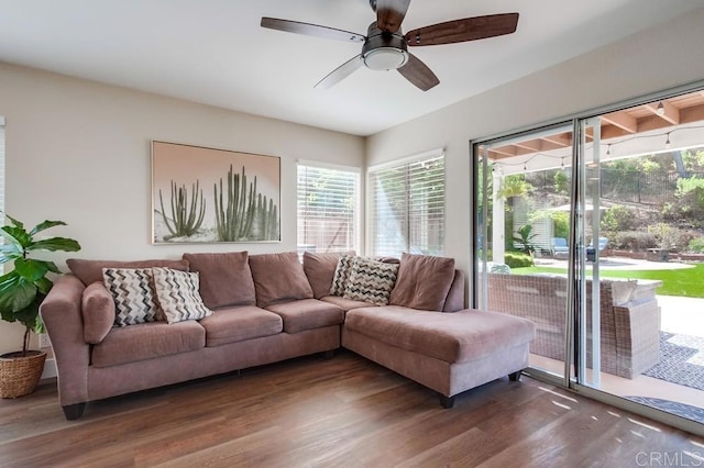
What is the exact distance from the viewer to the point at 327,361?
3234 mm

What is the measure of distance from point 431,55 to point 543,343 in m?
2.43

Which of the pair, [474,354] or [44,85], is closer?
[474,354]

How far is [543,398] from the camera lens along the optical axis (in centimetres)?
249

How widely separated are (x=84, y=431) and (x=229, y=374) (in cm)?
103

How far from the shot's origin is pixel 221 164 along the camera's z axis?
3.63 meters

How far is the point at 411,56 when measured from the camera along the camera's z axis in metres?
2.02

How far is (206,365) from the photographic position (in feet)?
8.71

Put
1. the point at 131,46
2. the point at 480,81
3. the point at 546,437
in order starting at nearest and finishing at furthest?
the point at 546,437, the point at 131,46, the point at 480,81

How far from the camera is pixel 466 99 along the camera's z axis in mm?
3391

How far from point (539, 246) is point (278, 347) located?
2.34m

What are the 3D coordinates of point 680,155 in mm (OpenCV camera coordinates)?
(2050, -491, 2197)

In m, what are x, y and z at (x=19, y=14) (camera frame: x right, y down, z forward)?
(-1.98, -1.31, 2.10)

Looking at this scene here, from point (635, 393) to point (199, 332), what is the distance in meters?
3.04

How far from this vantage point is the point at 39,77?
2.81 m

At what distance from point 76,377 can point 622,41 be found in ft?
13.5

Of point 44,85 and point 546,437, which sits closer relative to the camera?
point 546,437

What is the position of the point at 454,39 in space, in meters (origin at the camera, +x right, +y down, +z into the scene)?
(0.55, -1.04, 1.88)

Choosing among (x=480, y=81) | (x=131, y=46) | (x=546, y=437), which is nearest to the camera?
(x=546, y=437)

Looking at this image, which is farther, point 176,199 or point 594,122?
point 176,199

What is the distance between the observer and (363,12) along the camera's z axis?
2062 millimetres

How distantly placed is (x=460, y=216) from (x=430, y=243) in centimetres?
52

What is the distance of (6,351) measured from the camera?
2.71 meters
